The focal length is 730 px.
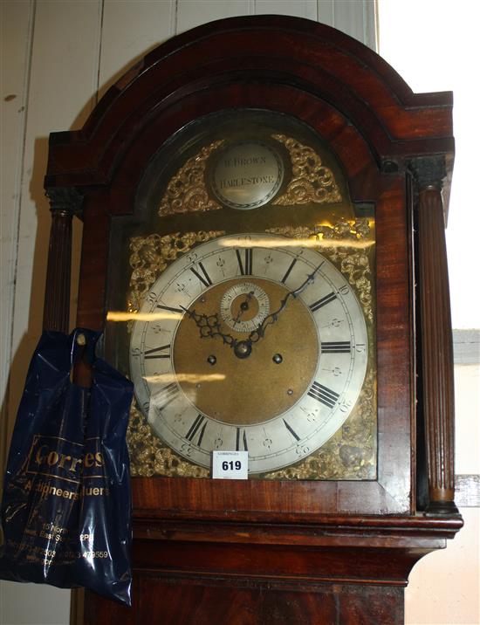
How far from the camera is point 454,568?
1.43 metres

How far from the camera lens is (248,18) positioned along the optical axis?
126 centimetres

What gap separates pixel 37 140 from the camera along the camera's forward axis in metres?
1.80

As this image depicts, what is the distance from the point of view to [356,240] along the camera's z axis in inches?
46.6

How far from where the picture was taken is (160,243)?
4.21 ft

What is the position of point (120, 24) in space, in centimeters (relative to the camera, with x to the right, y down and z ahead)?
(-30, -73, 184)

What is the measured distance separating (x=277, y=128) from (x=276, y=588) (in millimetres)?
760

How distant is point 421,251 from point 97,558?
668mm

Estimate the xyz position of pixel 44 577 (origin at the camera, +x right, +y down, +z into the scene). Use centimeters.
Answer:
(-28, 38, 105)

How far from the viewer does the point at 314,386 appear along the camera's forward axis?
1.14 metres

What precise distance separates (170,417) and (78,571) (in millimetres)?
272

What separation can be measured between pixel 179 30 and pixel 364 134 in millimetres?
795

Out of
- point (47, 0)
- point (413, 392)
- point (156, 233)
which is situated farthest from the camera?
point (47, 0)

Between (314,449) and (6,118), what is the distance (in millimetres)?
1227

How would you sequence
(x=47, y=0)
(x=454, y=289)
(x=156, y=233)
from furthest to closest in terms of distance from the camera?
(x=47, y=0) → (x=454, y=289) → (x=156, y=233)

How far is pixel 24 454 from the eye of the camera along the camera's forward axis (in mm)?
1117

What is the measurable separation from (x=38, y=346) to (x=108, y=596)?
395 millimetres

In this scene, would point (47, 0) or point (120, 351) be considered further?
point (47, 0)

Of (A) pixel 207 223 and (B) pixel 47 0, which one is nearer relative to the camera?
(A) pixel 207 223

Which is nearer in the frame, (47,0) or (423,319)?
(423,319)

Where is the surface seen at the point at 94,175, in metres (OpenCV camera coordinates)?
(-0.25, -0.24, 1.28)

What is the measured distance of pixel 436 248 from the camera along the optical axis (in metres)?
1.13

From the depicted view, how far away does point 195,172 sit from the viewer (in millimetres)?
1301
